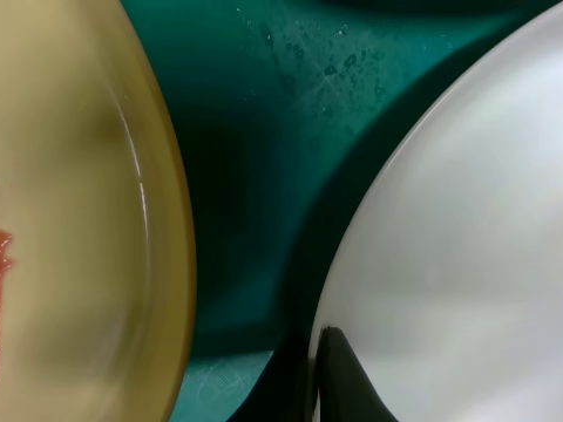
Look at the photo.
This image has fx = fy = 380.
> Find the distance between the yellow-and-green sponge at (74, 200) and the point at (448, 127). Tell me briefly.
I'd need a view that shows the yellow-and-green sponge, and this one doesn't.
